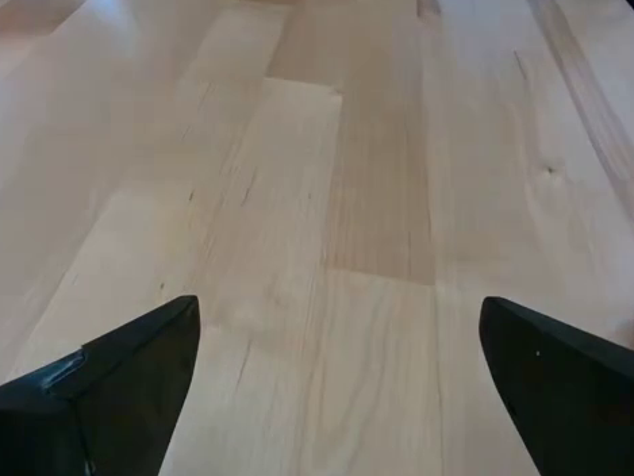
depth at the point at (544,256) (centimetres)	19.5
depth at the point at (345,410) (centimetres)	14.2
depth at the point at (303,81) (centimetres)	25.9
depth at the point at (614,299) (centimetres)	18.5
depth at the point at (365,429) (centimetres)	13.9
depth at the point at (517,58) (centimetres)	30.9
